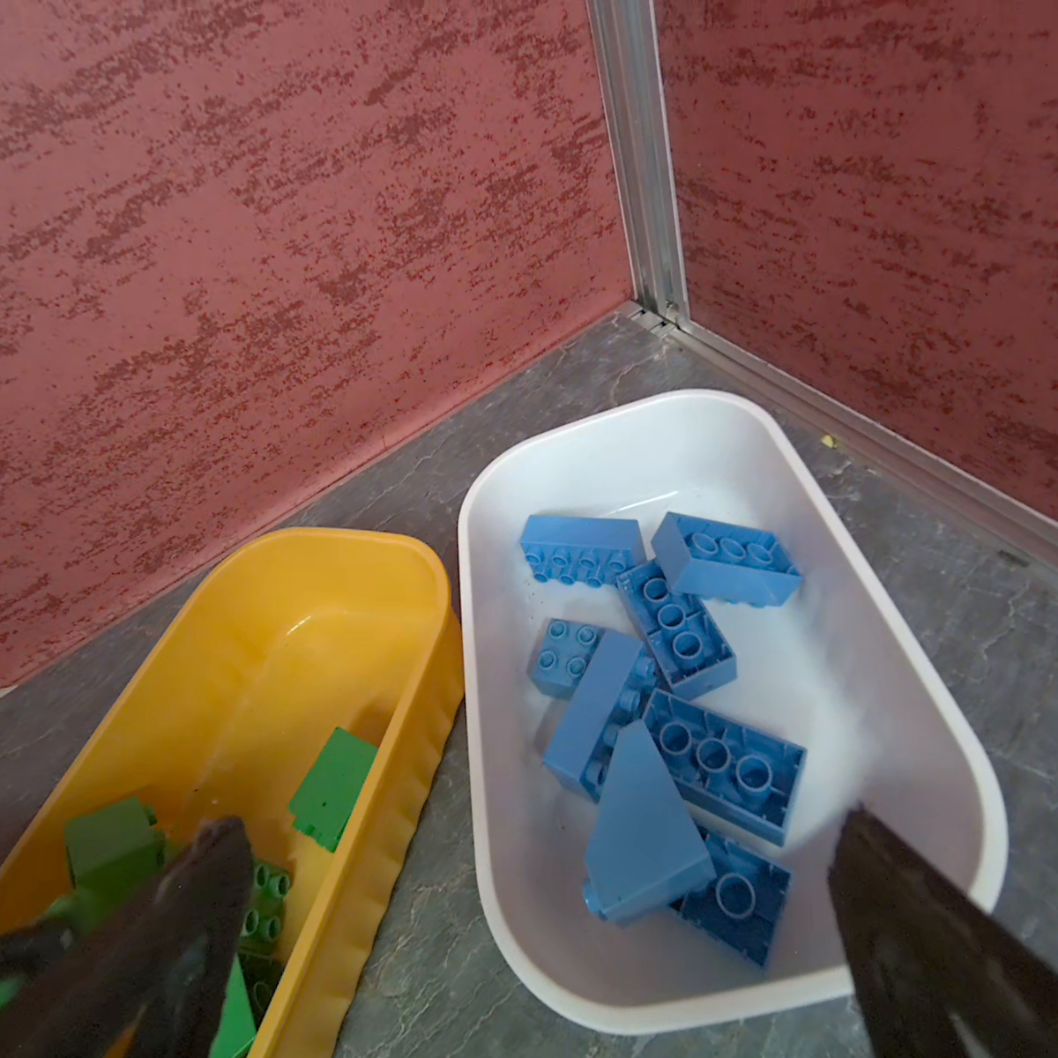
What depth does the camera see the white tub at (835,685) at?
Around 0.260 metres.
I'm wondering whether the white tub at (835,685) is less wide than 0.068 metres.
No.
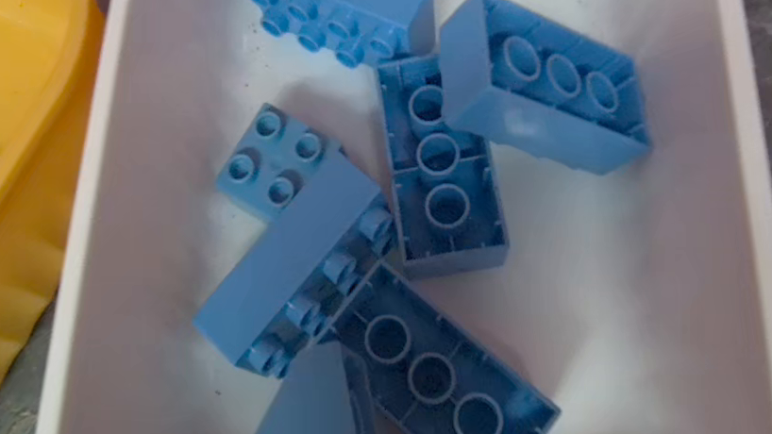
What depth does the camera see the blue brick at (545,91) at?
Around 0.179 metres.
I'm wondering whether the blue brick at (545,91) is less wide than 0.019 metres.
No.
